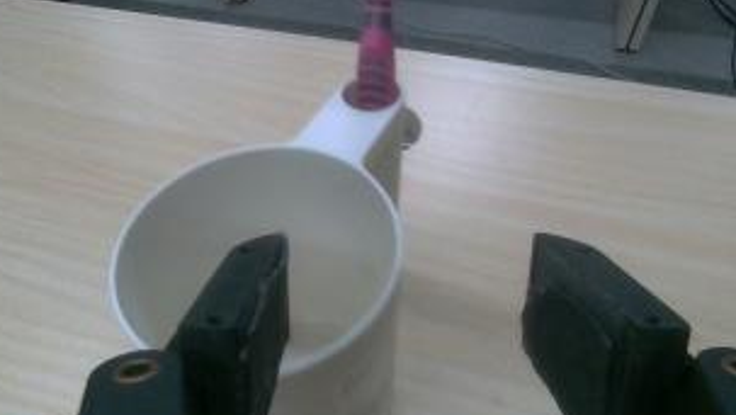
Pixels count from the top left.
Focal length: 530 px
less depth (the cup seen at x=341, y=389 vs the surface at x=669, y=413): The surface at x=669, y=413.
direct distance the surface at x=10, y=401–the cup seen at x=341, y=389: 164 mm.
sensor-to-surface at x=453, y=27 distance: 1613 mm.
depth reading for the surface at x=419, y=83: 346 mm.
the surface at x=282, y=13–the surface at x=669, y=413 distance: 1750 mm.
